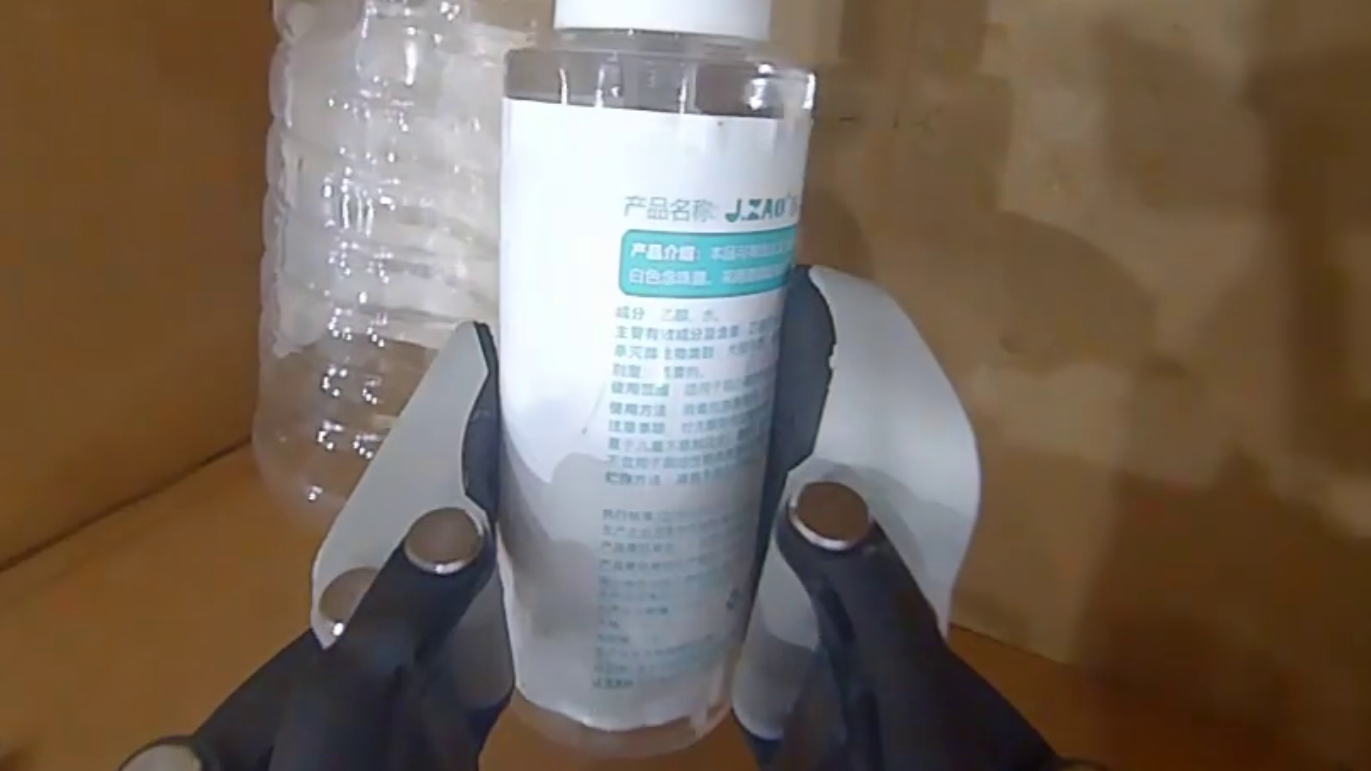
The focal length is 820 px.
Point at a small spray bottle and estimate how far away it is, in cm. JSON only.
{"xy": [655, 140], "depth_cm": 9.2}
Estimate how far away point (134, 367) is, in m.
0.219
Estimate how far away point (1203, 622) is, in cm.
15.5
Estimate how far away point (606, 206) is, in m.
0.095
